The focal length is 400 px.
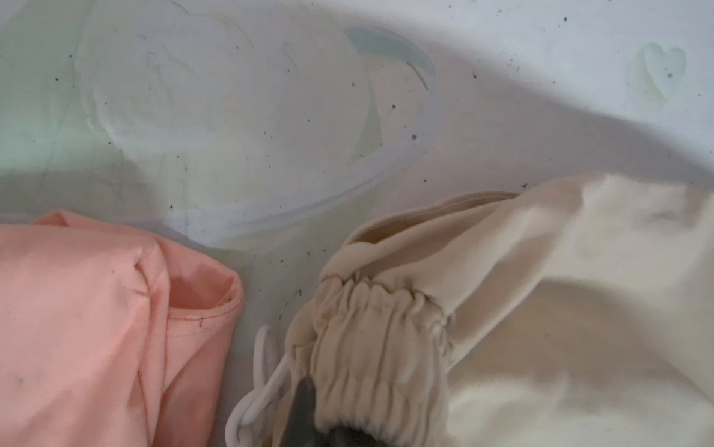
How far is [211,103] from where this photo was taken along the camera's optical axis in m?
0.193

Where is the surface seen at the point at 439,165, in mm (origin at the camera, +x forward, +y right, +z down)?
(229, 45, -32)

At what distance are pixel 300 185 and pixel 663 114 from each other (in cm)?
24.0

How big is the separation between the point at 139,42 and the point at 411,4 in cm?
14.6

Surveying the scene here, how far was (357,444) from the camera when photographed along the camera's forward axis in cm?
7.7

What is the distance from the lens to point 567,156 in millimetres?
251

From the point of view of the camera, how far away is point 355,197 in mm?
216

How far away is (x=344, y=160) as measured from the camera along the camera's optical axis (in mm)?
213

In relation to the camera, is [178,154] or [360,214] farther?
[360,214]

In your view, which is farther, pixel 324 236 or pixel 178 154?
pixel 324 236

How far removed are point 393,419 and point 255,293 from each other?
0.135 m

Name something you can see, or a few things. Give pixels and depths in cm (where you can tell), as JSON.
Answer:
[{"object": "white drawstring", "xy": [257, 404]}, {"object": "gathered elastic waistband", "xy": [375, 354], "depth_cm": 9.0}]

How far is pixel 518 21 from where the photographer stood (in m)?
0.239

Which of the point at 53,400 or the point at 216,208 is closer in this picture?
the point at 53,400

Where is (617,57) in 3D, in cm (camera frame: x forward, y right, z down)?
(25.9, 16.4, -9.9)

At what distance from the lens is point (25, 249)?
0.478 ft

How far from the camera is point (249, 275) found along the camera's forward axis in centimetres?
20.3

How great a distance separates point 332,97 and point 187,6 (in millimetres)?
84
